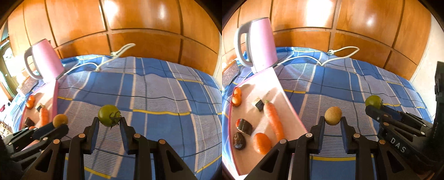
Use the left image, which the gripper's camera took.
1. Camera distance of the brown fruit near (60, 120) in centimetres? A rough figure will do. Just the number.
12
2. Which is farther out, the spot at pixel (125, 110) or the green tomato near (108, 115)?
spot at pixel (125, 110)
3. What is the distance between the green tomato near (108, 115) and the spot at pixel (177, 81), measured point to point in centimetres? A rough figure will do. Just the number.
29
